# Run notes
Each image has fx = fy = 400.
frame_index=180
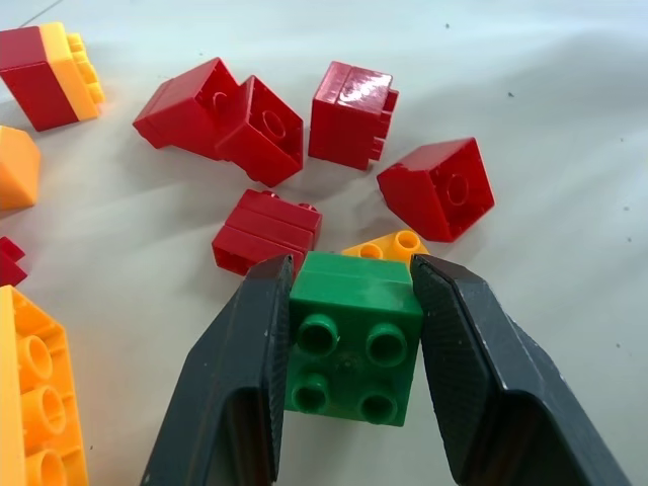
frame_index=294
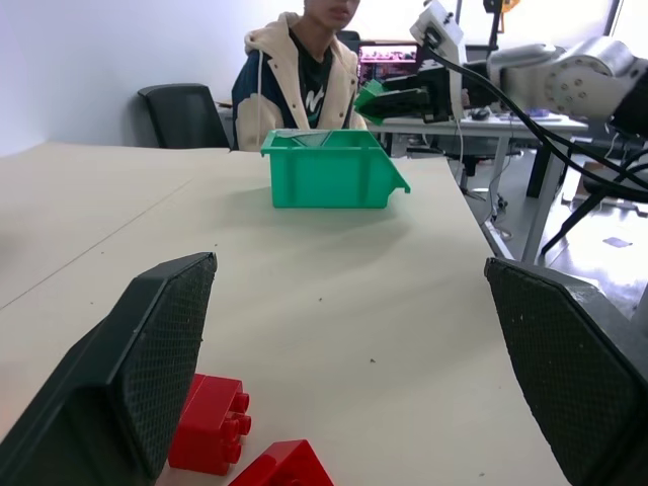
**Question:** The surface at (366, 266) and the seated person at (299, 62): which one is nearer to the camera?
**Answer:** the surface at (366, 266)

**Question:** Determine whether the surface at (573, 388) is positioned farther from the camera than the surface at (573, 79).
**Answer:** nope

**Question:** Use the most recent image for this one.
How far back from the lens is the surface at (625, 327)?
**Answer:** 0.06m

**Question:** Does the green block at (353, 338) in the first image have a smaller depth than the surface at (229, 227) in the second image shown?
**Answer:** yep

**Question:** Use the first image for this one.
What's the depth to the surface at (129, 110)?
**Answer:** 0.20m

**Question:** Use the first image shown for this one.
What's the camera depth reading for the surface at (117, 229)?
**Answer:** 0.16m

